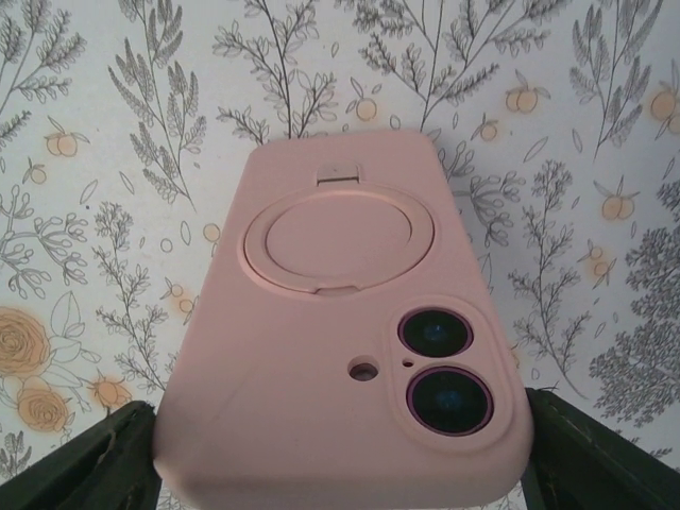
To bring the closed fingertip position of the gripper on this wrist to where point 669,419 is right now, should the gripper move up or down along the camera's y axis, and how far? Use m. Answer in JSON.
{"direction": "down", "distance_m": 0.055}

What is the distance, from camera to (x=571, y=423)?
7.1 centimetres

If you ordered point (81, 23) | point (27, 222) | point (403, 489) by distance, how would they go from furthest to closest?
point (27, 222) > point (81, 23) > point (403, 489)

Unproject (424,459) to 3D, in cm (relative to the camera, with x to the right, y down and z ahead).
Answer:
(1.4, 3.4, 7.5)

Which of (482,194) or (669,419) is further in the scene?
(669,419)

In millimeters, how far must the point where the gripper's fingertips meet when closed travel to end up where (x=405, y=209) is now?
64

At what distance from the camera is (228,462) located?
77mm

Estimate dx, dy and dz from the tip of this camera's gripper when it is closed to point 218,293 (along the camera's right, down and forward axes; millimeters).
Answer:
(-30, -25, 17)

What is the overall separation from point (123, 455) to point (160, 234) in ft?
0.508

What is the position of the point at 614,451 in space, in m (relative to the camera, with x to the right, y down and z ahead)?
(0.038, 0.027, 0.063)

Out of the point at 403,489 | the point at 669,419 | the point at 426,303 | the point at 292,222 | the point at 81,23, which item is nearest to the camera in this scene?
the point at 403,489

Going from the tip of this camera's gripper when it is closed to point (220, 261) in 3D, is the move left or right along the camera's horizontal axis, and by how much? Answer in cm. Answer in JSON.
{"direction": "left", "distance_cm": 3.2}

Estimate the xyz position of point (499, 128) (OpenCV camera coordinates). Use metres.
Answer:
(0.070, -0.056, 0.203)

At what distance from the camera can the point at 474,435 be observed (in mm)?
77

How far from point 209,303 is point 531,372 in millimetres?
191

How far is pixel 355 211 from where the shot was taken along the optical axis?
0.445 feet

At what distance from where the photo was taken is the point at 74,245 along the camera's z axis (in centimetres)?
21.2

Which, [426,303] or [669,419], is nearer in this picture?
[426,303]

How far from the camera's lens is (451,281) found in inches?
4.24

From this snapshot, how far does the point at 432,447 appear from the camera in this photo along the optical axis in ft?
0.249

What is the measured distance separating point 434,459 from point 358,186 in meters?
0.091

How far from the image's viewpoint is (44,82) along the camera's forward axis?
0.192 meters

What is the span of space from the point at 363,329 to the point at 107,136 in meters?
0.163

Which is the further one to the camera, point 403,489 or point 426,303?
point 426,303

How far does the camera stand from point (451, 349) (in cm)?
9.1

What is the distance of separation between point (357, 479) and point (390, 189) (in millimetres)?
91

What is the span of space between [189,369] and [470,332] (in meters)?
0.059
